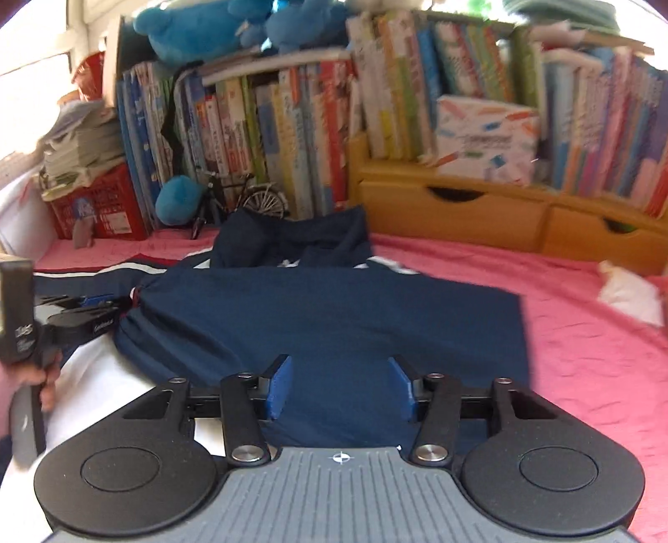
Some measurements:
whether the point at column 210, row 290 is farther from the viewer than the point at column 163, row 239
Reply YES or NO.
Answer:
NO
Of the two, the point at column 368, row 50 and the navy jacket at column 334, row 308, which one is farther back?
Answer:
The point at column 368, row 50
From this vantage point, how far off is the point at column 418, row 125 in cm?
Answer:
About 36.1 cm
Do you think the point at column 307, row 122 or the point at column 473, row 289 is closer to the camera?
Answer:
The point at column 473, row 289
How far from the camera would you say the point at column 112, row 70 is in cm?
Answer:
About 29.5 cm
How far is the point at column 210, row 290 from the navy jacket at column 334, row 308 in cm?
Answer:
About 12.3 cm
